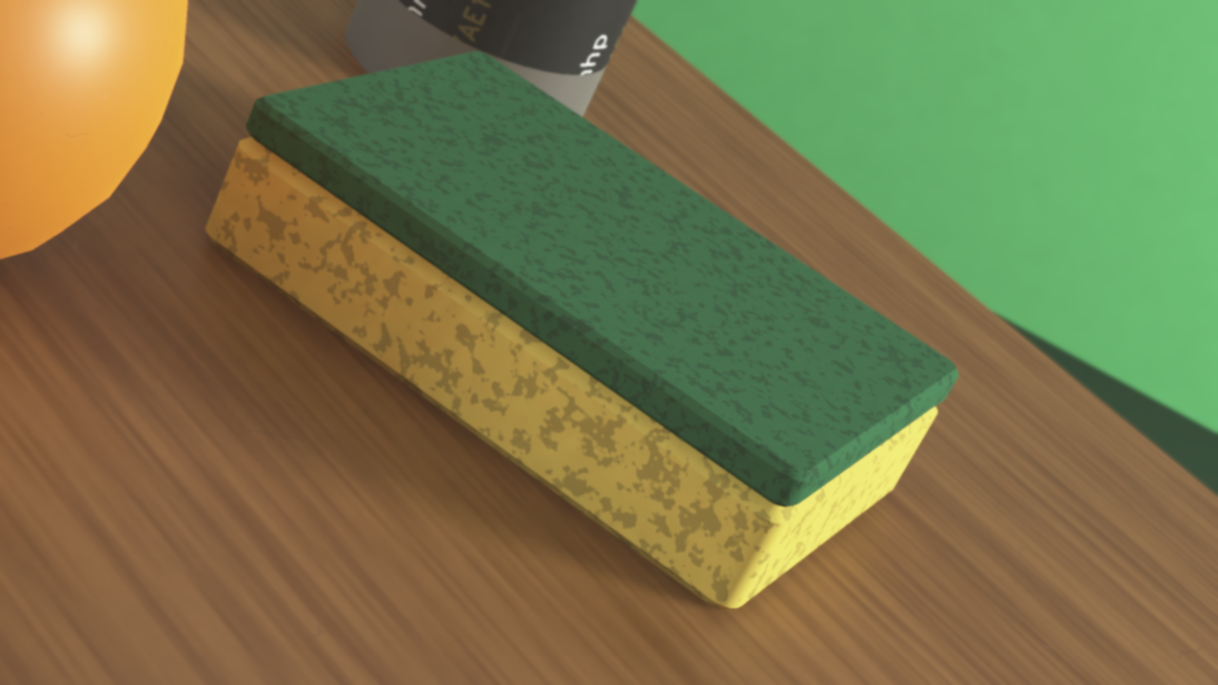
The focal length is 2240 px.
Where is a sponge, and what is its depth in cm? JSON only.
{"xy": [582, 314], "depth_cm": 30.1}
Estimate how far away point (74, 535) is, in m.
0.256
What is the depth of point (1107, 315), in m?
1.249
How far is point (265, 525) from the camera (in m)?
0.273
